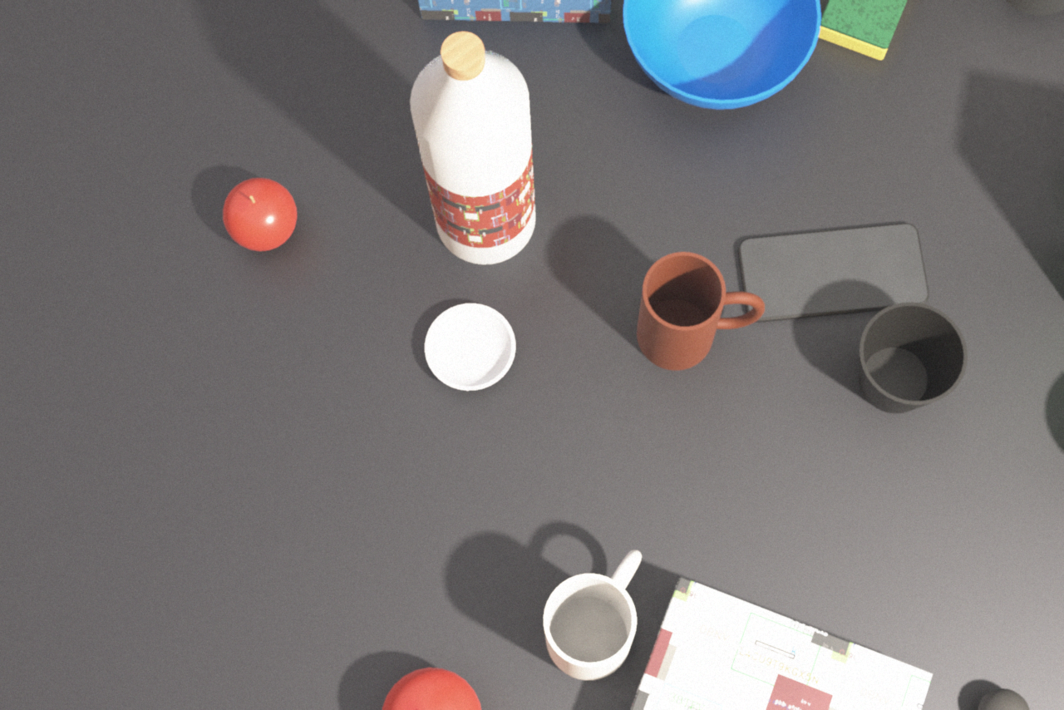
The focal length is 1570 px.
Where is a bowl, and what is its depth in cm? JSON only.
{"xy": [470, 347], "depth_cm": 134.3}
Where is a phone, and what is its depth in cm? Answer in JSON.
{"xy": [834, 271], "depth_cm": 135.0}
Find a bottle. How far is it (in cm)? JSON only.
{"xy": [475, 150], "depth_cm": 114.2}
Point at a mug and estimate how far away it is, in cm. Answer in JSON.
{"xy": [592, 622], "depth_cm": 127.4}
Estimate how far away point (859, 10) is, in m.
1.401
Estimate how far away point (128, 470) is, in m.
1.323
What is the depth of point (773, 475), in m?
1.309
